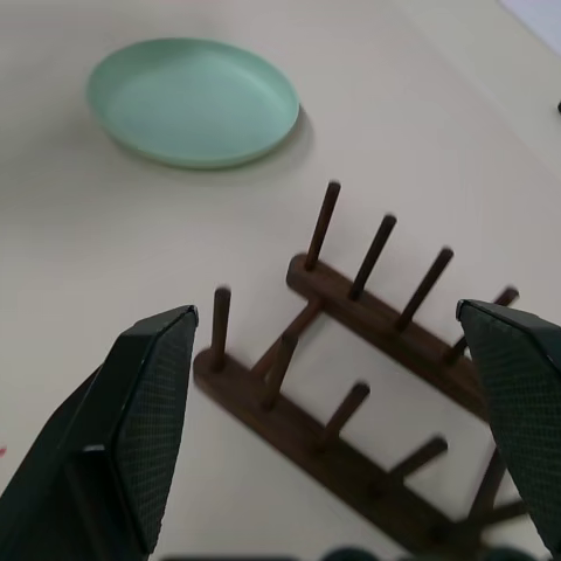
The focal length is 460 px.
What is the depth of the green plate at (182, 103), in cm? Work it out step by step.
True size: about 18.6 cm
Edges: (89, 103), (298, 103)
Size in the image = 298 - 89 = 209 px
Depth = focal length * true size / size in the image = 460 * 18.6 / 209 = 40.9 cm
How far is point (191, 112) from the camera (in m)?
0.42
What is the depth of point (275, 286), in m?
0.33
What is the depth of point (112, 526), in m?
0.07
